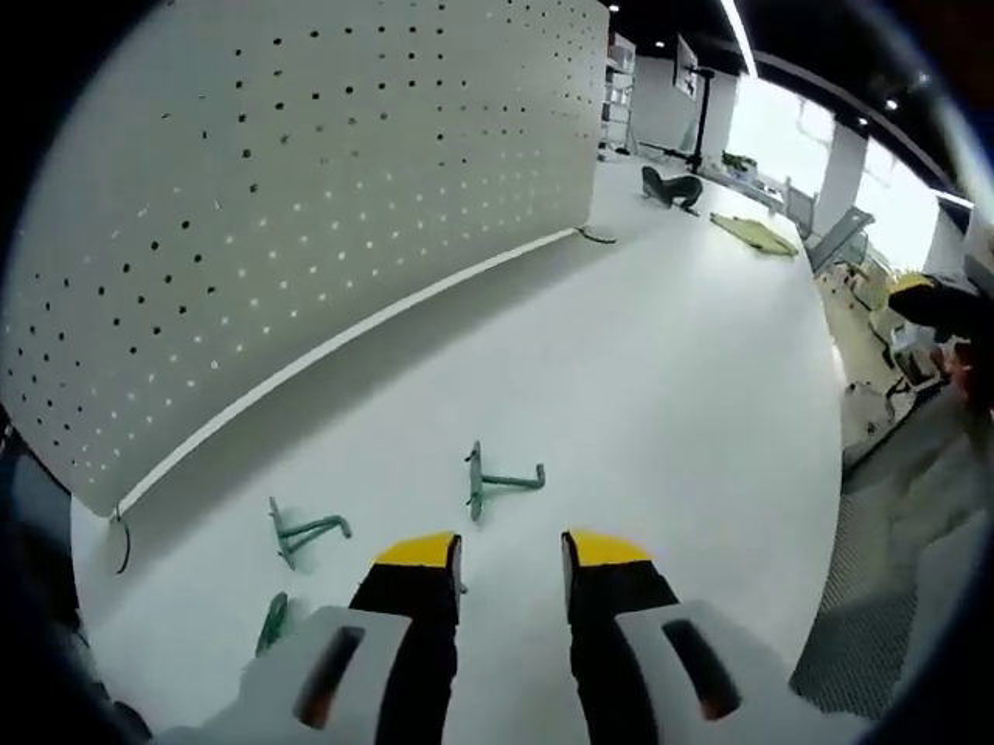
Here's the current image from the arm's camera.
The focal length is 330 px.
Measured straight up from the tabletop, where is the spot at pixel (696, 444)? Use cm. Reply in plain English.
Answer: The spot at pixel (696, 444) is 0.0cm above the tabletop.
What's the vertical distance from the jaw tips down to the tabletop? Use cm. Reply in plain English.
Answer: The fingertips are 4.6cm off the tabletop.
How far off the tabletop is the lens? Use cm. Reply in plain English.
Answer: The camera is 17.2cm above the tabletop.
